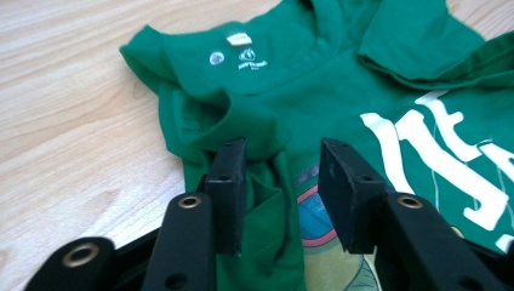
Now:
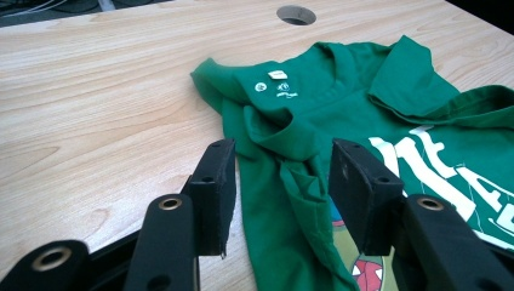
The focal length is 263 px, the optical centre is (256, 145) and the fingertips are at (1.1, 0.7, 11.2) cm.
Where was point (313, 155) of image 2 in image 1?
[276, 152]
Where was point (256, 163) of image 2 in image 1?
[202, 168]
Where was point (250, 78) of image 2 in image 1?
[203, 47]
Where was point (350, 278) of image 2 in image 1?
out of view
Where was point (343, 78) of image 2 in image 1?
[327, 35]
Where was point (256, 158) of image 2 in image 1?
[200, 162]
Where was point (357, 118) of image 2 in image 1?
[344, 89]
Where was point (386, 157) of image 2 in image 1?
[383, 140]
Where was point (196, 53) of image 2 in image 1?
[138, 21]
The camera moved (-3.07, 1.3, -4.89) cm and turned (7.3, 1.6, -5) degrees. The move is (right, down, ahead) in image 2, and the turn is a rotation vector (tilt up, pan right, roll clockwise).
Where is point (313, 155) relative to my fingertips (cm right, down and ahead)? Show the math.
Same point in image 1: (276, 152)
Lens distortion: small
With the camera's turn undone = (276, 152) rotated by (-7.3, -1.6, 5) degrees = (267, 187)
Disparity in x = 267 - 313 = -46 px
Pixels from centre = 267 - 256 = 11 px
Depth = (focal length × move right - pixels from centre × move ahead) / disparity = (263 × (-3.07) - 11 × (-4.89)) / (-46) = (-807.41 - (-53.79)) / (-46) = -753.62 / (-46) = 16.4 cm
Right of the camera = (x - centre x) × depth / focal length = (313 - 256) × 16.4 / 263 = 3.6 cm
Down from the camera = (y - centre y) × depth / focal length = (155 - 145) × 16.4 / 263 = 0.6 cm
Offset = (right, down, depth) - fingertips = (3.6, 0.6, 16.4) - (1.1, 0.7, 11.2) = (2.5, -0.1, 5.2) cm
Would the fingertips close on that exact spot? no
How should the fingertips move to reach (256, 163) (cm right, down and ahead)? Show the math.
Same point in image 1: (202, 168)
Lens distortion: small
With the camera's turn undone = (202, 168) rotated by (-7.3, -1.6, 5) degrees = (190, 197)
Disparity in x = 190 - 256 = -66 px
Pixels from centre = 190 - 256 = -66 px
Depth = (focal length × move right - pixels from centre × move ahead) / disparity = (263 × (-3.07) - (-66) × (-4.89)) / (-66) = (-807.41 - 322.74) / (-66) = -1130.15 / (-66) = 17.1 cm
Right of the camera = (x - centre x) × depth / focal length = (256 - 256) × 17.1 / 263 = 0.0 cm
Down from the camera = (y - centre y) × depth / focal length = (163 - 145) × 17.1 / 263 = 1.2 cm
Offset = (right, down, depth) - fingertips = (0.0, 1.2, 17.1) - (1.1, 0.7, 11.2) = (-1.1, 0.5, 5.9) cm
Would the fingertips close on that exact spot? no
